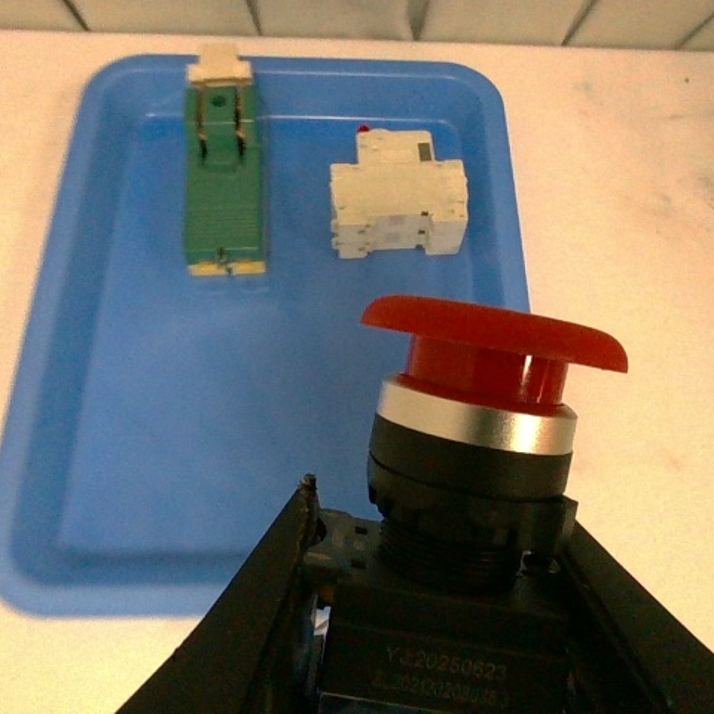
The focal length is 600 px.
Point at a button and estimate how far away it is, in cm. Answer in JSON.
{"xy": [476, 445], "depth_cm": 7.5}
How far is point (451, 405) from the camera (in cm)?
7.6
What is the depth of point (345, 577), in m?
0.075
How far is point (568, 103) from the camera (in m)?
0.413
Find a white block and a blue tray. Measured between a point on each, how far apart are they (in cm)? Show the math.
White block: at (399, 210), depth ≈ 32.7 cm
Blue tray: at (112, 374), depth ≈ 32.3 cm
Offset across the image ≈ 18.1 cm
Depth offset = 32.7 - 32.3 = 0.4 cm
Straight-line distance = √(offset across the image² + depth offset²) = √(18.1² + 0.4²) = 18.1 cm
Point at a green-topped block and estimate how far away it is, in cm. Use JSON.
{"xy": [223, 192], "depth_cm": 33.4}
